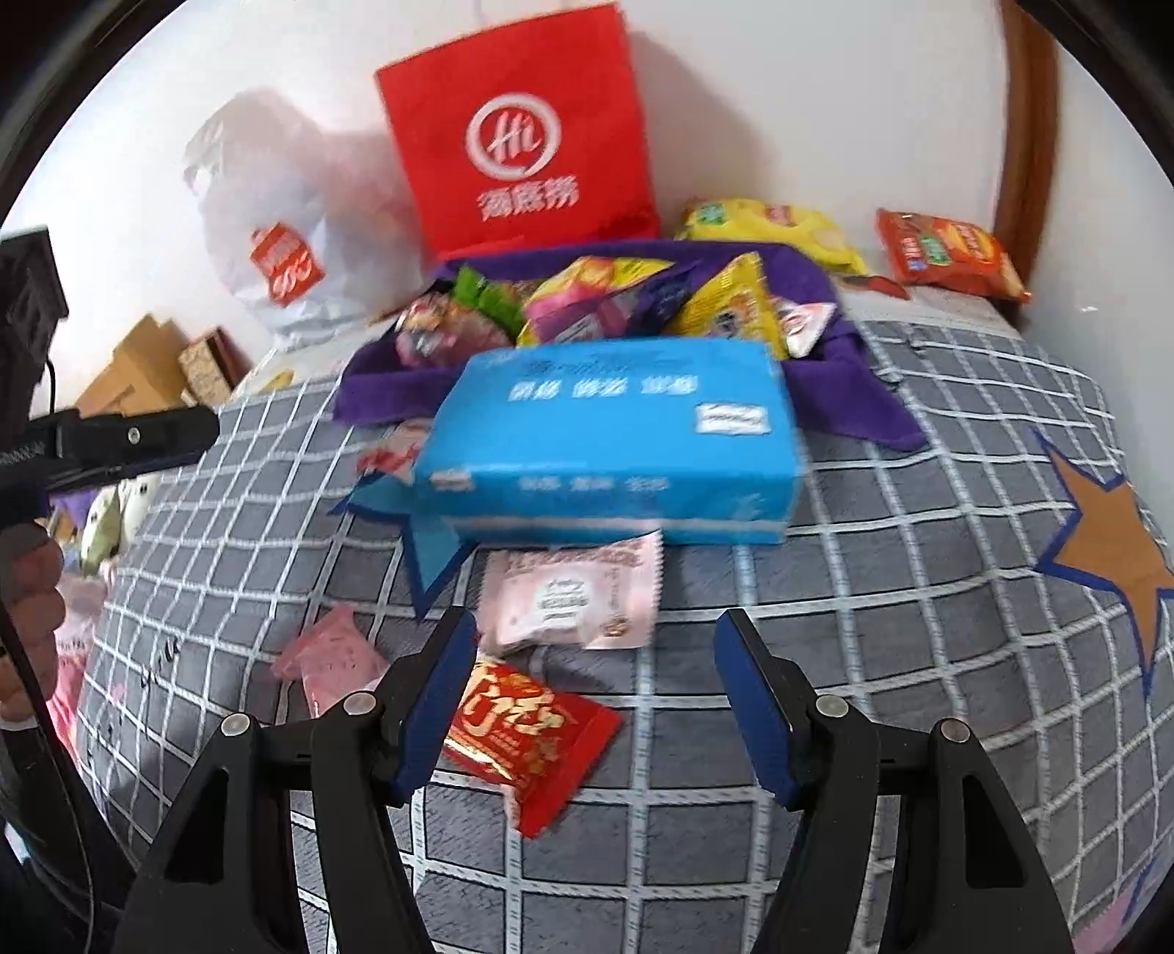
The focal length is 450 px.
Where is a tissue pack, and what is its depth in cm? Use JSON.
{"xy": [617, 434], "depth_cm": 16.9}
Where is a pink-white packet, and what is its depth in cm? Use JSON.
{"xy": [573, 599], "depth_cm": 17.1}
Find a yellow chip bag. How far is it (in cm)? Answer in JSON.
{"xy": [778, 228], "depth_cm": 35.0}
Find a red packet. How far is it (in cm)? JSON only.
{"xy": [529, 734], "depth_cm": 13.4}
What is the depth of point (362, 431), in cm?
29.2
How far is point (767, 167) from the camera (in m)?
0.371
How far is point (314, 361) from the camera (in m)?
0.401
